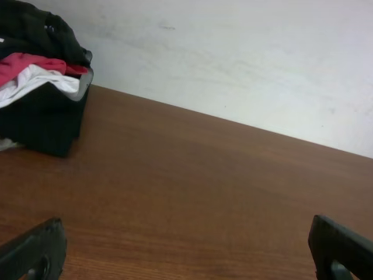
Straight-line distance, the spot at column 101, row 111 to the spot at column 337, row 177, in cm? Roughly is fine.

Approximately 52cm.

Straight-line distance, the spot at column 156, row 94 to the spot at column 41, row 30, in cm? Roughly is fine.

Approximately 28cm.

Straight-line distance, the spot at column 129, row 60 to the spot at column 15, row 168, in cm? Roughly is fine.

Approximately 35cm.

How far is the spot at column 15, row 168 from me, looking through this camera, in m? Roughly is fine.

Roughly 0.32m.

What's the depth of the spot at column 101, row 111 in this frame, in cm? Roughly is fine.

51cm, roughly.

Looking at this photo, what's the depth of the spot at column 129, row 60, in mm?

576mm from the camera.

